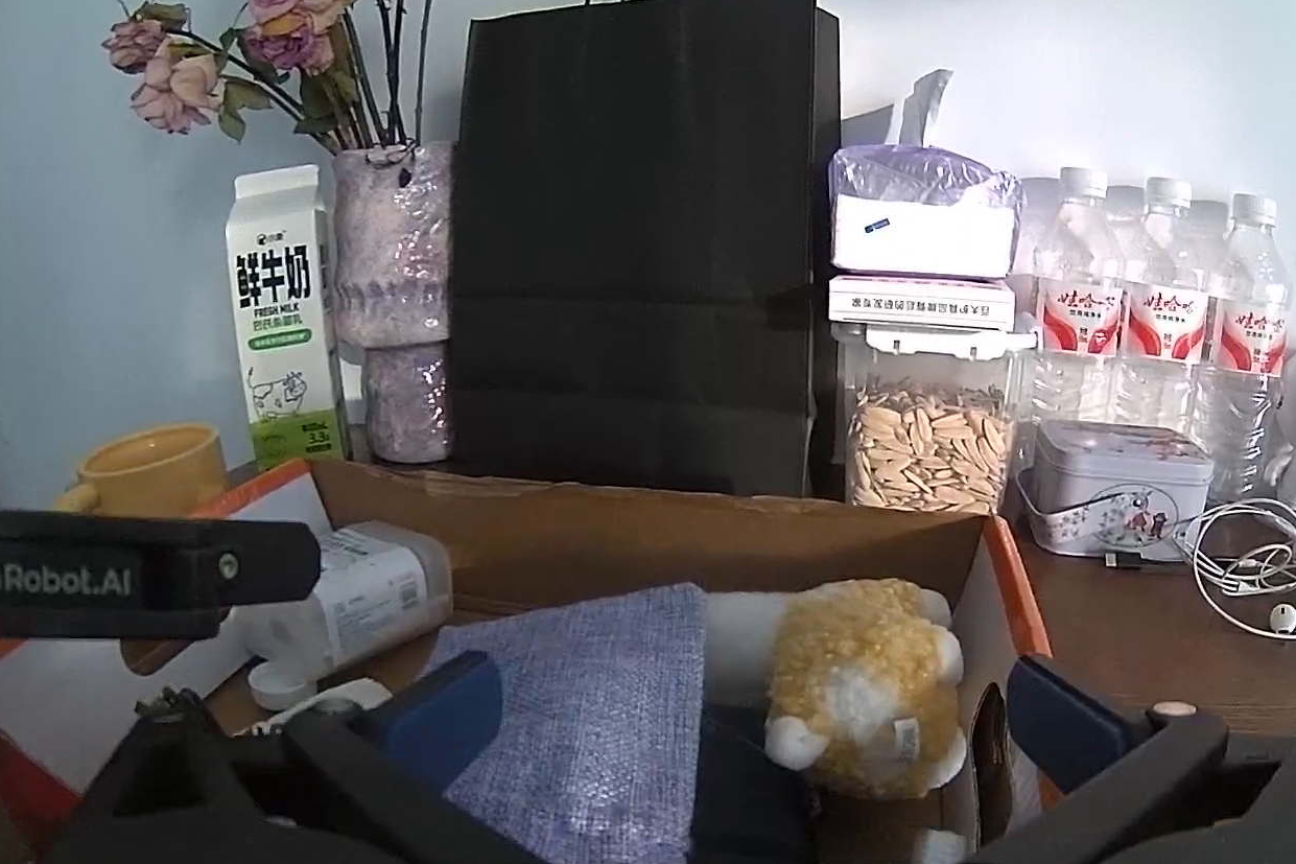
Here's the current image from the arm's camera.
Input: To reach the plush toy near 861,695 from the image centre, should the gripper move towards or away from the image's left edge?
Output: away from
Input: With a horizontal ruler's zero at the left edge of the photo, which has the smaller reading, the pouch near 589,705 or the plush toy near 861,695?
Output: the pouch
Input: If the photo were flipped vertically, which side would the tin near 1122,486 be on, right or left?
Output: right
